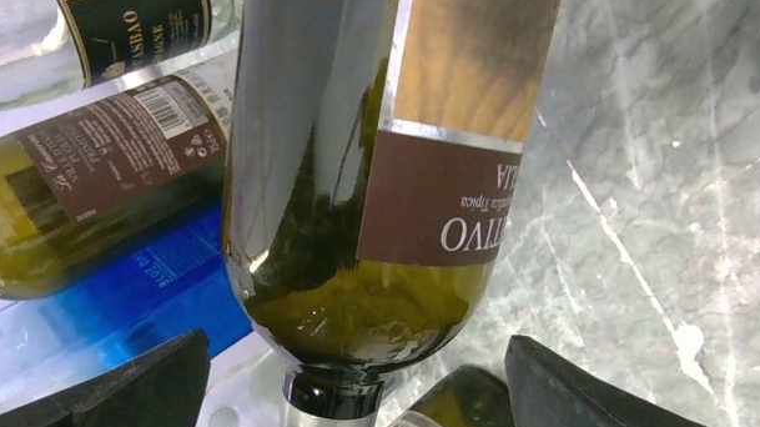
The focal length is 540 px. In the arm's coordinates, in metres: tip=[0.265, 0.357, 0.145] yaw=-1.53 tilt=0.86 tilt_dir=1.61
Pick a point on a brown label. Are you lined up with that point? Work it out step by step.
Brown label: at (442, 182)
Where the gripper would land, going straight down: (355, 341)
Gap right in the image ~ 0.007 m
Gap up in the image ~ 0.049 m
Image right, in the arm's axes = (cos(yaw), sin(yaw)) = (cos(-1.53), sin(-1.53)) = (0.041, -0.999)
Image up, in the arm's axes = (-sin(yaw), cos(yaw)) = (0.999, 0.041)
Move = gap right * image right + gap up * image up = 0.007 * (0.041, -0.999) + 0.049 * (0.999, 0.041) = (0.049, -0.005) m
Target = tip + move = (0.265, 0.357) + (0.049, -0.005) = (0.314, 0.352) m
Distance to move = sqrt(0.049**2 + (-0.005)**2) = 0.049 m
Lined up (within 0.02 m)? 0.049 >= 0.02, so no
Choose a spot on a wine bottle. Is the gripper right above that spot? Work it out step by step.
Wine bottle: at (38, 204)
Where the gripper would land, going straight down: (355, 341)
Gap right in the image ~ -0.158 m
Gap up in the image ~ -0.030 m (measured in the arm's xy plane; from this camera angle, the point appears above the landing spot)
Image right, in the arm's axes = (cos(yaw), sin(yaw)) = (cos(-1.53), sin(-1.53)) = (0.041, -0.999)
Image up, in the arm's axes = (-sin(yaw), cos(yaw)) = (0.999, 0.041)
Move = gap right * image right + gap up * image up = -0.158 * (0.041, -0.999) + (-0.030) * (0.999, 0.041) = (-0.036, 0.157) m
Target = tip + move = (0.265, 0.357) + (-0.036, 0.157) = (0.229, 0.514) m
Distance to move = sqrt((-0.036)**2 + 0.157**2) = 0.161 m
Lined up (within 0.02 m)? 0.161 >= 0.02, so no
